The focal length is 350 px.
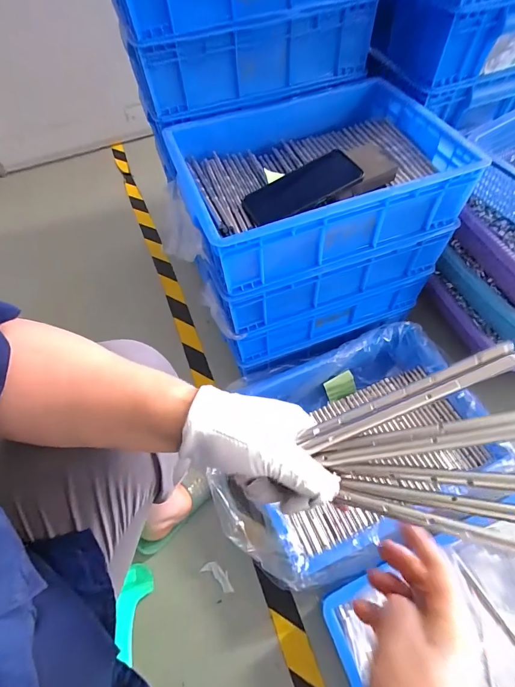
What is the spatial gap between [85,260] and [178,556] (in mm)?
1147

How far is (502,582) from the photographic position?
0.521m

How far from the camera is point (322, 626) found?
0.558 m

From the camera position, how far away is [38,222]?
1.318 metres

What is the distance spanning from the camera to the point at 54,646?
237mm

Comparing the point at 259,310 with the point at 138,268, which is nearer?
the point at 259,310

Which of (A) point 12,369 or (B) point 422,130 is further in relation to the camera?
(B) point 422,130

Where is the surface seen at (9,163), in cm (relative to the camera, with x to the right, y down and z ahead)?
(-90.5, -65.6, 127.0)

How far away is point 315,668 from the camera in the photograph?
0.529 meters

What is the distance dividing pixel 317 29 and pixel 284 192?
0.325 m

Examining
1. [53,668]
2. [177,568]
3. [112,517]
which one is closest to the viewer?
[53,668]

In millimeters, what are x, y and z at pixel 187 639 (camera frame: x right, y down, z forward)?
(-113, 479, 562)

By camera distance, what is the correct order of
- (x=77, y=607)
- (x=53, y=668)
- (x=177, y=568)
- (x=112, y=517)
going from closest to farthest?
(x=53, y=668) → (x=77, y=607) → (x=112, y=517) → (x=177, y=568)

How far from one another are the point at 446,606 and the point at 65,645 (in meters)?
0.255

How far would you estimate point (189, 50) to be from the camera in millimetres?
565

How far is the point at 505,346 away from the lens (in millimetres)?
231

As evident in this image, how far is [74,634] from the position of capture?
0.250 metres

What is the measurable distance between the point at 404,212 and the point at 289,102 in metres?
0.318

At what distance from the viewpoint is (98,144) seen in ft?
4.267

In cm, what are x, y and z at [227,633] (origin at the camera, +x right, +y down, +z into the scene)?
(-4.8, 46.8, 56.1)

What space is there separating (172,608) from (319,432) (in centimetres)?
54.7

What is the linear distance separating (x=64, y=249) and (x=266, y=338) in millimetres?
1088

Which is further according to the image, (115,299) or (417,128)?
(115,299)
